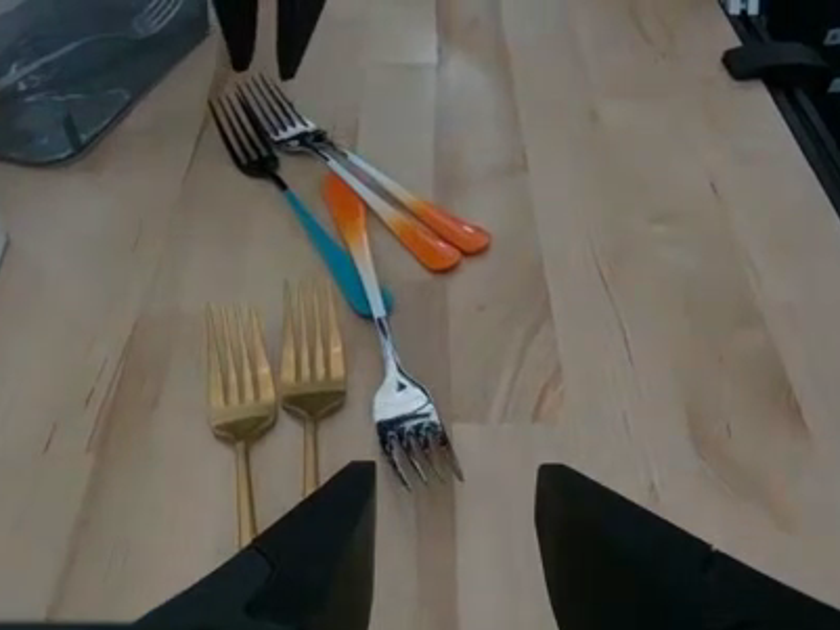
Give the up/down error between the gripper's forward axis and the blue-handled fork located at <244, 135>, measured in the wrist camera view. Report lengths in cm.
up by 5.7 cm
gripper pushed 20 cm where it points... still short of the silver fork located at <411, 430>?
no
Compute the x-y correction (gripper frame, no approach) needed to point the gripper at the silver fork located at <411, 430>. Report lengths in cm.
left by 0.8 cm, down by 5.2 cm
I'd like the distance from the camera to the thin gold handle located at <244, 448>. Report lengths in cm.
26.2 cm
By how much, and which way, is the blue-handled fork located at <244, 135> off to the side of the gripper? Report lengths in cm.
left by 10.2 cm
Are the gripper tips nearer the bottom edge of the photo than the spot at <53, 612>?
no
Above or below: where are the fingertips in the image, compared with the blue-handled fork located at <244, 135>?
below
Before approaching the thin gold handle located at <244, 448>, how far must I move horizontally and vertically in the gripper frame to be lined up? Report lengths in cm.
left by 7.3 cm, down by 5.8 cm
